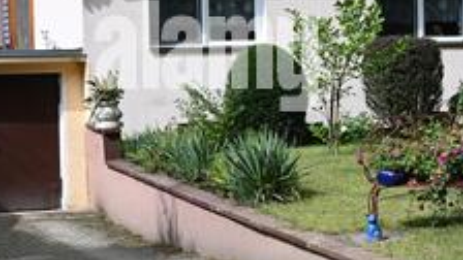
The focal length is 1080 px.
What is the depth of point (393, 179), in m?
10.539
